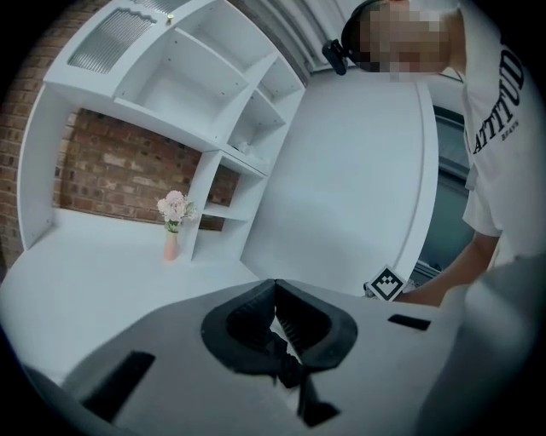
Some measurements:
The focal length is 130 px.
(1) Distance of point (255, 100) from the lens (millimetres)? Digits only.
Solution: 485
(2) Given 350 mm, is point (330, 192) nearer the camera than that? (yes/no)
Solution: no
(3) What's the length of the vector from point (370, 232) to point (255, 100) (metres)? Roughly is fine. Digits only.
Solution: 0.90
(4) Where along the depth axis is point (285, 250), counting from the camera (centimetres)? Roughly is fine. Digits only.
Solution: 90
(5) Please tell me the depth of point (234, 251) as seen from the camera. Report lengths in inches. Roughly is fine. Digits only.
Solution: 28
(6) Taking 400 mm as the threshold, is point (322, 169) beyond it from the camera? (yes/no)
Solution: yes
